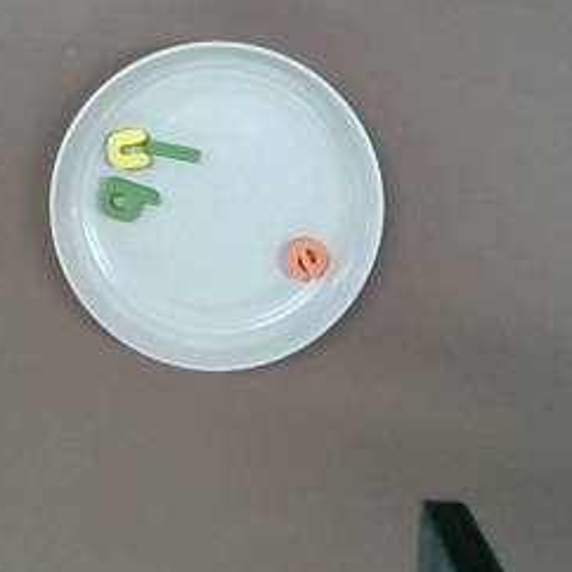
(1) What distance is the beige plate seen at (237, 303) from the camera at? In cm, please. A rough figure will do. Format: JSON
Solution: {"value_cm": 57}
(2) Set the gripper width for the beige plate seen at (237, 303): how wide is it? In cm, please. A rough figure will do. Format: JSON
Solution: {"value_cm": 20}
